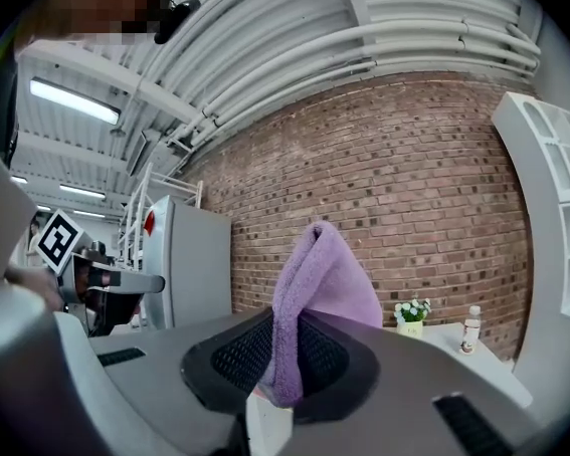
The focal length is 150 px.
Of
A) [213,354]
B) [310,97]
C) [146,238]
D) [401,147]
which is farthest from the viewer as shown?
[310,97]

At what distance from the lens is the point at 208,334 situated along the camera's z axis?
5.9cm

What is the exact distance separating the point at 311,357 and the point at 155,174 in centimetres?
177.2

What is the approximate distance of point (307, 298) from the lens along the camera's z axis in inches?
3.70

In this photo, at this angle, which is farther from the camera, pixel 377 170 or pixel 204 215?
pixel 204 215

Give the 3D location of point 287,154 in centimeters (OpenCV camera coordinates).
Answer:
(1.6, -58.9, 114.2)

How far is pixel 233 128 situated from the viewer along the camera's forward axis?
1.501 meters

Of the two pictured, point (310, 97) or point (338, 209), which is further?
point (310, 97)

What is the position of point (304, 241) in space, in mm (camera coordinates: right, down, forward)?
(14, 10, 109)

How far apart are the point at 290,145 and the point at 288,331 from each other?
4.225ft

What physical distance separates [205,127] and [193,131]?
315mm

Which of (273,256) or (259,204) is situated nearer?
(273,256)

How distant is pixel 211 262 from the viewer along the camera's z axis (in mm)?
1013

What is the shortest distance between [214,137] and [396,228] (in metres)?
2.100

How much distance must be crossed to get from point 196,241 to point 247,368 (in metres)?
1.034

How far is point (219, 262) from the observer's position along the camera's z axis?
1.079 m

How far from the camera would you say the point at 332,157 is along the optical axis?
0.956 metres

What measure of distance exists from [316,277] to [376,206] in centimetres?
86.4

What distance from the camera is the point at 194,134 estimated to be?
5.009 ft

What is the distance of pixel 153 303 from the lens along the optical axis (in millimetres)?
741

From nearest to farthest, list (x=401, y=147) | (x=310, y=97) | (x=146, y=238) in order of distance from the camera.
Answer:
1. (x=401, y=147)
2. (x=146, y=238)
3. (x=310, y=97)

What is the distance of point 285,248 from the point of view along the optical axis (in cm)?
103.1

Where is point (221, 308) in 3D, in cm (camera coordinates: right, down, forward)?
(-48.5, 61.7, 102.4)
